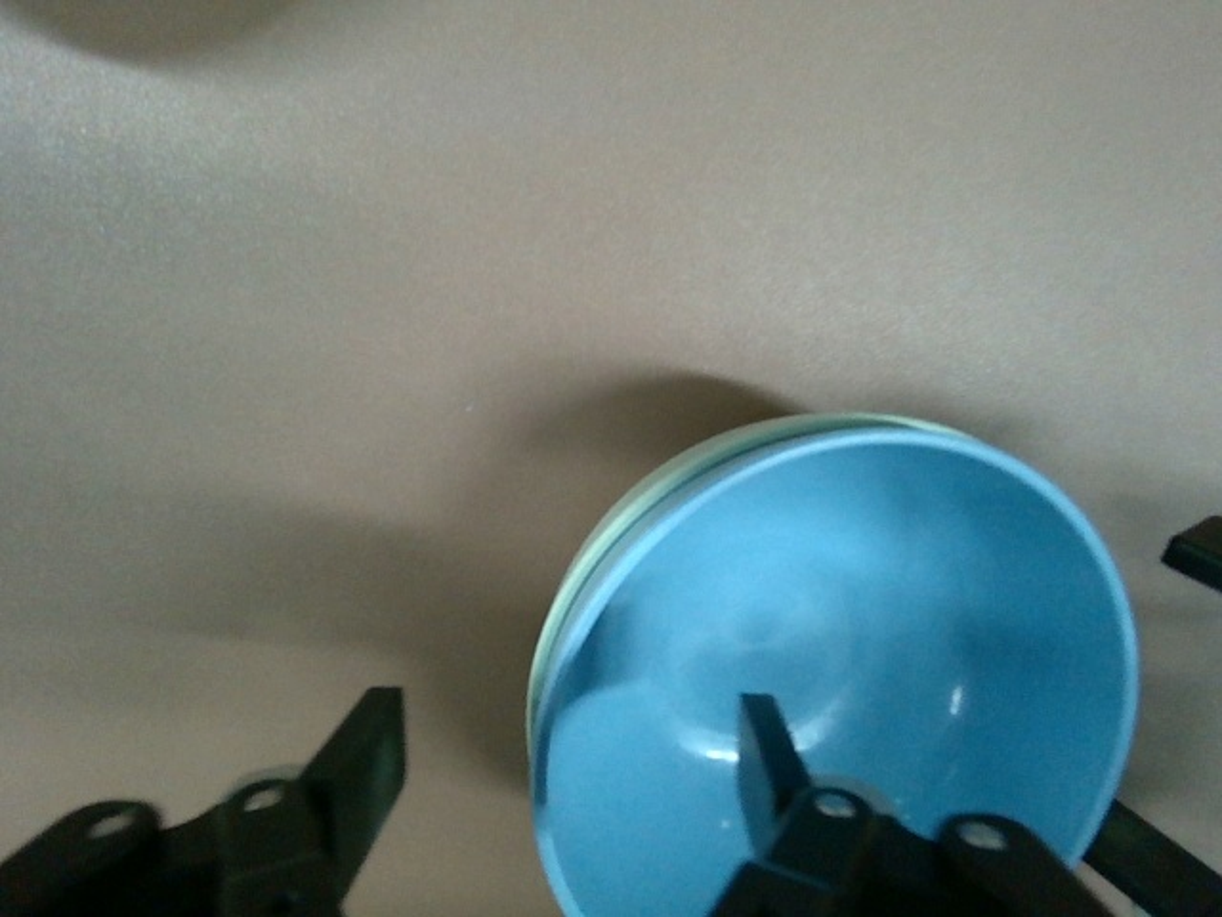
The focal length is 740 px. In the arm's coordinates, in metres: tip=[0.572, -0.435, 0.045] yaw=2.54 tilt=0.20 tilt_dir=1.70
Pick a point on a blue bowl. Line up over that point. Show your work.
Blue bowl: at (898, 581)
Spot straight below the gripper: (569, 735)
Gap right in the picture ~ 0.087 m
Gap up in the picture ~ 0.023 m
Picture right, in the arm's axes = (cos(yaw), sin(yaw)) = (cos(2.54), sin(2.54)) = (-0.824, 0.566)
Picture up, in the arm's axes = (-sin(yaw), cos(yaw)) = (-0.566, -0.824)
Move = gap right * picture right + gap up * picture up = 0.087 * (-0.824, 0.566) + 0.023 * (-0.566, -0.824) = (-0.085, 0.030) m
Target = tip + move = (0.572, -0.435) + (-0.085, 0.030) = (0.487, -0.405) m
Length of the move = sqrt((-0.085)**2 + 0.030**2) = 0.090 m
Lined up to begin with (within 0.02 m)? 0.090 >= 0.02, so no
